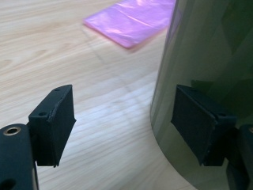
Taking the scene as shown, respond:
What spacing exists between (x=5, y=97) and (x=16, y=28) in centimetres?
14.5

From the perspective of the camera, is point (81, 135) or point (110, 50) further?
point (110, 50)

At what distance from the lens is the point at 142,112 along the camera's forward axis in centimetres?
19.3

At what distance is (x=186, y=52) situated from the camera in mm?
110

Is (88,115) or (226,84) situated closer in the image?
(226,84)

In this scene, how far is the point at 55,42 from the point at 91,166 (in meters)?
0.195

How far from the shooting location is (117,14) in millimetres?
329

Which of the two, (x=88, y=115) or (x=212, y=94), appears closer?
(x=212, y=94)

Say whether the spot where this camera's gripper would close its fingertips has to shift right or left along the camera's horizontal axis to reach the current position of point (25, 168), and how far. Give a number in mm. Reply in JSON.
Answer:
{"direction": "left", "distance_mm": 29}

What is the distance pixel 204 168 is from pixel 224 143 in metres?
0.054

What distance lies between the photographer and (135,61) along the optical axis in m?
0.246

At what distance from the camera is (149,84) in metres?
0.222

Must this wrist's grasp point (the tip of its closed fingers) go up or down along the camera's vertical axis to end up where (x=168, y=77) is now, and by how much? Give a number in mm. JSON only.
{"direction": "up", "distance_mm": 19}

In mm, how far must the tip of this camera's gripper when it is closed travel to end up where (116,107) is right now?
81

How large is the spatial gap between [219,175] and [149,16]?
0.302m

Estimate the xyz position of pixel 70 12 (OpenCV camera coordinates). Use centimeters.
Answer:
(-10.6, -15.5, 31.6)

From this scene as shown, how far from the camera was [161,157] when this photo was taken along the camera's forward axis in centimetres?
16.4

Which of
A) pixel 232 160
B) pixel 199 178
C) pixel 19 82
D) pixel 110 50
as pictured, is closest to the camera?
pixel 232 160

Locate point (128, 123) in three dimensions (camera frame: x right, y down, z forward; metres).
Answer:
(0.002, 0.030, 0.183)

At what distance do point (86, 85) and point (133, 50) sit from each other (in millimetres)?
97

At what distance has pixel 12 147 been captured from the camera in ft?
0.184

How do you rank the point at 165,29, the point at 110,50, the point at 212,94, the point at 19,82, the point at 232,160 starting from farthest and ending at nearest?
the point at 165,29, the point at 110,50, the point at 19,82, the point at 212,94, the point at 232,160

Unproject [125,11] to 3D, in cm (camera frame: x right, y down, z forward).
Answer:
(-0.3, -16.4, 33.8)

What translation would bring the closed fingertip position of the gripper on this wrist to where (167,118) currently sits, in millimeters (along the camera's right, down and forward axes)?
(33, 11, 25)

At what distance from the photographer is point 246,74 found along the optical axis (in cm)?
8.9

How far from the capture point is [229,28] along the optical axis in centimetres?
8.5

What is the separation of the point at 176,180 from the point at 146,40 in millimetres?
208
